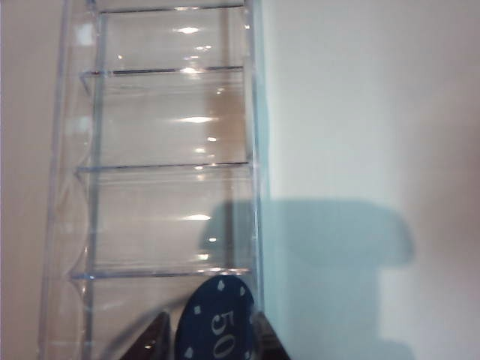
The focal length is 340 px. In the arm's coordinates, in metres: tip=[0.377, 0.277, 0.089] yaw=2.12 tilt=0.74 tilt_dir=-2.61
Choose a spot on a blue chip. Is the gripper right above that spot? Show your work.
Blue chip: at (215, 323)
Going straight down, the gripper lands at: (215, 304)
Gap right in the picture ≈ 0.000 m
Gap up in the picture ≈ -0.005 m
Picture right, in the arm's axes = (cos(yaw), sin(yaw)) = (cos(2.12), sin(2.12)) = (-0.522, 0.853)
Picture up, in the arm's axes = (-sin(yaw), cos(yaw)) = (-0.853, -0.522)
Move = gap right × picture right + gap up × picture up = 0.000 × (-0.522, 0.853) + (-0.005) × (-0.853, -0.522) = (0.004, 0.003) m
Goal = tip + move = (0.377, 0.277) + (0.004, 0.003) = (0.381, 0.280) m
Distance to move = √(0.004² + 0.003²) = 0.005 m
Lined up (within 0.02 m)? 0.005 < 0.02, so yes
